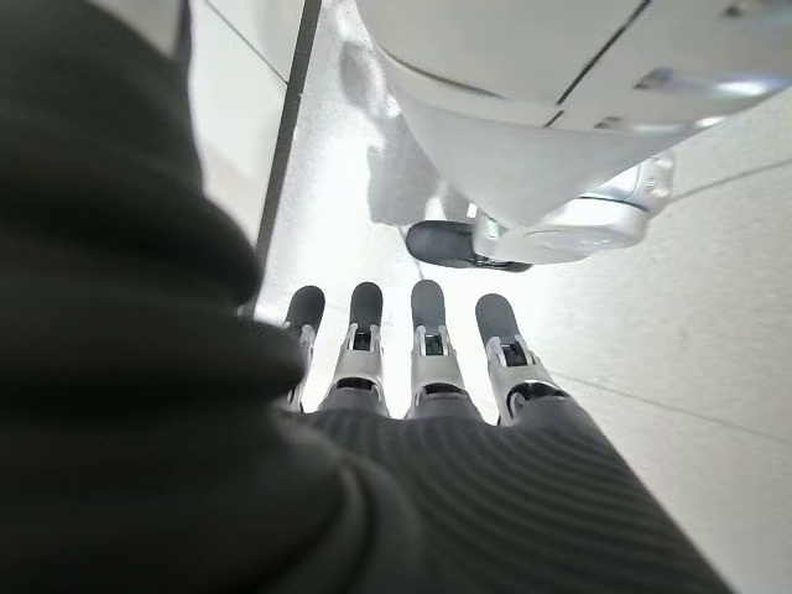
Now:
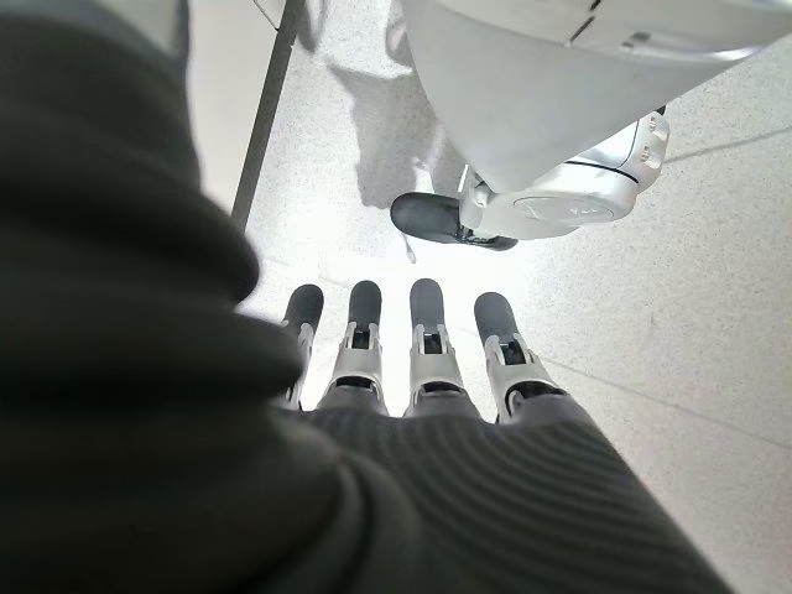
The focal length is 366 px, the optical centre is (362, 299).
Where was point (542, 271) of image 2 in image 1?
[563, 289]
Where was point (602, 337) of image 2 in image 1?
[631, 352]
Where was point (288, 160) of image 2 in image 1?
[304, 199]
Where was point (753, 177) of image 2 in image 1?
[771, 181]
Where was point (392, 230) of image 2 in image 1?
[408, 259]
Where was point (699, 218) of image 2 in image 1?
[721, 226]
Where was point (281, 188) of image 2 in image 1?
[299, 227]
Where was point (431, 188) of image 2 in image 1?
[444, 216]
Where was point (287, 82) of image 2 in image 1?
[299, 127]
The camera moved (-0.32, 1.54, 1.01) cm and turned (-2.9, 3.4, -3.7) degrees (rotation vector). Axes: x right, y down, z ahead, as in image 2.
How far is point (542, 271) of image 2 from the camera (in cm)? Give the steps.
Same point in image 1: (563, 289)
Lens distortion: small
With the camera's turn undone = (563, 289) rotated by (2.9, -3.4, 3.7) degrees = (537, 283)
Shift in y = 283 - 271 = 12 px
Pixels from centre = 283 - 299 = -16 px
Depth = (focal length * move down - pixels from centre * move ahead) / shift = (366 * 1.54 - (-16) * 1.01) / 12 = (563.64 - (-16.16)) / 12 = 579.8 / 12 = 48.3 cm
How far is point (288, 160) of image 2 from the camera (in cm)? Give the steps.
Same point in image 1: (304, 199)
Lens distortion: small
With the camera's turn undone = (304, 199) rotated by (2.9, -3.4, 3.7) degrees = (288, 173)
Shift in y = 173 - 160 = 13 px
Pixels from centre = 173 - 299 = -126 px
Depth = (focal length * move down - pixels from centre * move ahead) / shift = (366 * 1.54 - (-126) * 1.01) / 13 = (563.64 - (-127.26)) / 13 = 690.9 / 13 = 53.1 cm
